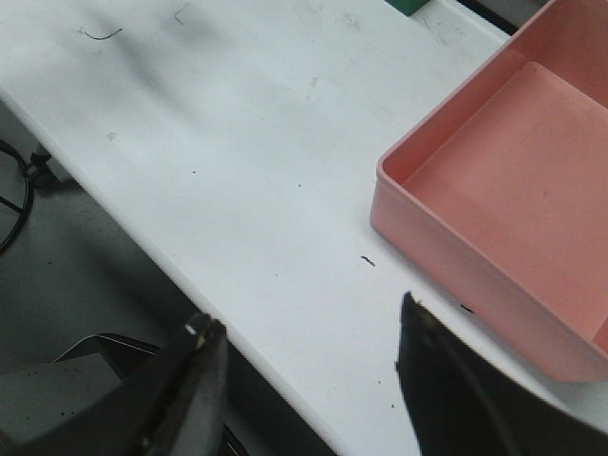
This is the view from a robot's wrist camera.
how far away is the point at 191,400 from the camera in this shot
Roughly 8.8 centimeters from the viewpoint.
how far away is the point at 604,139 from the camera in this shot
Roughly 50.9 centimeters from the viewpoint.
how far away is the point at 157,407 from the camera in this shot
Roughly 7.4 centimeters from the viewpoint.
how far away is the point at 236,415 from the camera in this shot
Roughly 104.3 centimeters from the viewpoint.
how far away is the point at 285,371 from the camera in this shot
Roughly 39.5 centimeters from the viewpoint.
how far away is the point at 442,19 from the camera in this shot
Roughly 57.5 centimeters from the viewpoint.
